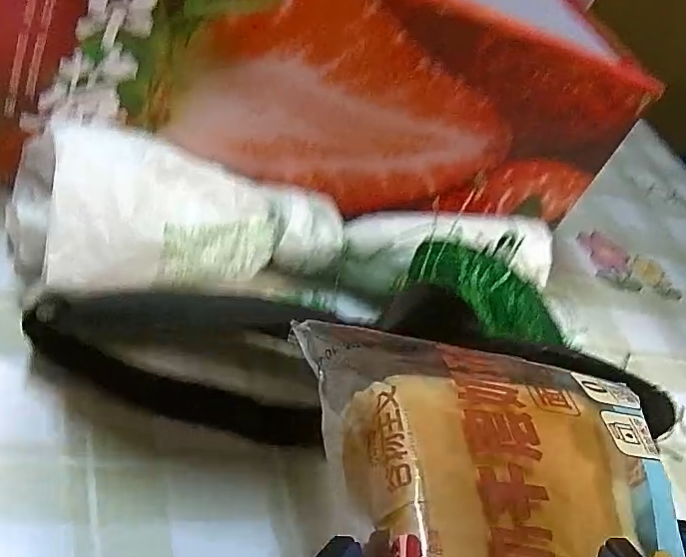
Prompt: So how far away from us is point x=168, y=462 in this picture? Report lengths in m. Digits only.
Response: 0.226

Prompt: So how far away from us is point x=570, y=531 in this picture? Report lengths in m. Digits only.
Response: 0.135

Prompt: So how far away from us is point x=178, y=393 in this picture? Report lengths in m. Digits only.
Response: 0.235

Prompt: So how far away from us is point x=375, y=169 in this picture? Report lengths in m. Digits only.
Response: 0.322

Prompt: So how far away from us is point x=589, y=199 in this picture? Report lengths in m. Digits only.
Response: 0.503

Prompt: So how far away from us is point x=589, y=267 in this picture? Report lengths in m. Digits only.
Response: 0.426

